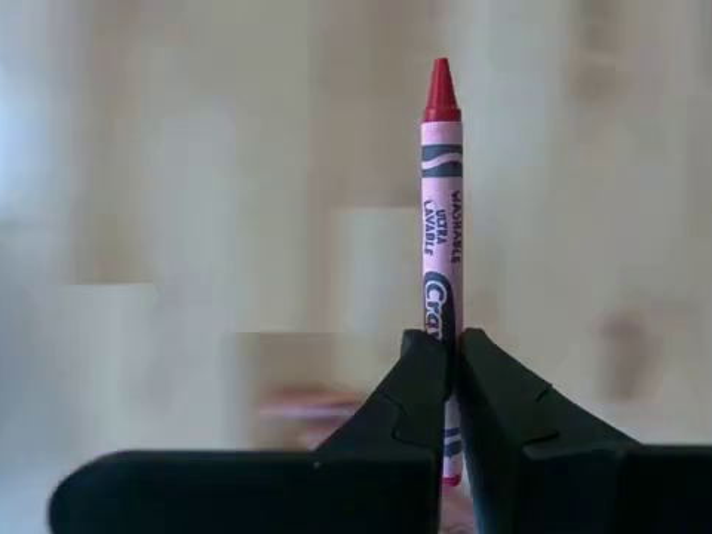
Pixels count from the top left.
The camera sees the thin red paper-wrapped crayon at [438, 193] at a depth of 0.09m.
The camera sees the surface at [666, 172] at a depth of 0.17m.
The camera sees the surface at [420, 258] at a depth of 0.19m.
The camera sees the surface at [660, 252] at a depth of 0.17m.
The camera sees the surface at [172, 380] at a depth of 0.21m.
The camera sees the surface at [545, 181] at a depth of 0.18m.
